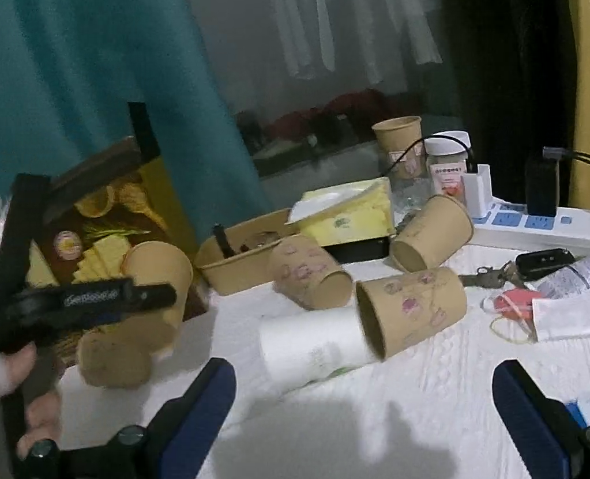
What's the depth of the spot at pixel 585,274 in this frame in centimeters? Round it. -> 25 centimeters
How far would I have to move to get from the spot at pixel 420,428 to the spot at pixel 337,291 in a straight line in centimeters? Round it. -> 18 centimeters
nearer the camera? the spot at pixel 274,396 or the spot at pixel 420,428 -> the spot at pixel 420,428
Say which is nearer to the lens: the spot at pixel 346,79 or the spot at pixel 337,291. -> the spot at pixel 337,291
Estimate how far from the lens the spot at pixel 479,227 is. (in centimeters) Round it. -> 38 centimeters
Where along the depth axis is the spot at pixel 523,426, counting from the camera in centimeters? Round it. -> 7 centimeters
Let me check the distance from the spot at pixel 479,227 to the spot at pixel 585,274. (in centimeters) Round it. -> 15 centimeters
